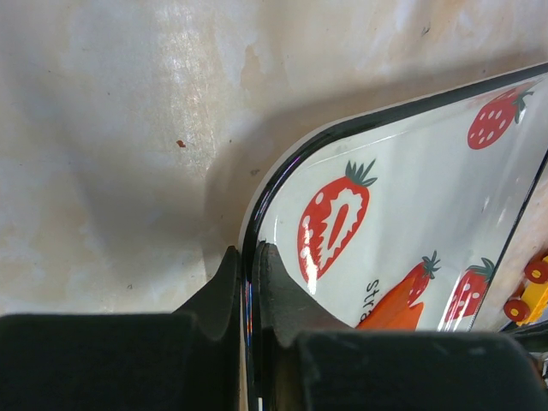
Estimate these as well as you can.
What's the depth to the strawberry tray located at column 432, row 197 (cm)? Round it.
24 cm

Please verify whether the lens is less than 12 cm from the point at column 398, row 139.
No

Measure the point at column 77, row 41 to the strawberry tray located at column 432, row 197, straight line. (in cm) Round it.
21 cm

